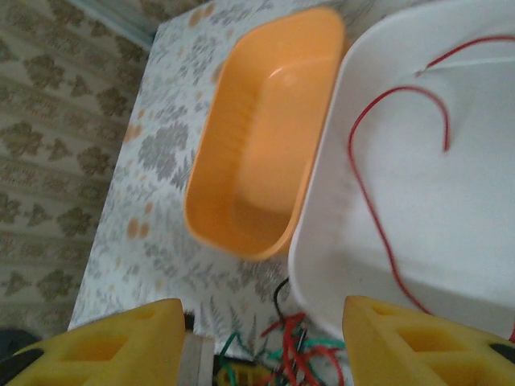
The white tray located at [446, 207] right of the gripper?
[A] Yes [B] No
=> A
How far is it, along the gripper's heading, from the fingertips to the orange tray located at [251, 173]?
[A] 291 mm [B] 122 mm [C] 188 mm [D] 450 mm
=> A
How far left or right of the fingertips is the orange tray located at [251, 173]? Measure in millimeters.
=> Left: 9 mm
What's the distance to the white tray located at [446, 207] from the camera position?
[A] 737 mm [B] 508 mm [C] 351 mm [D] 242 mm
=> D
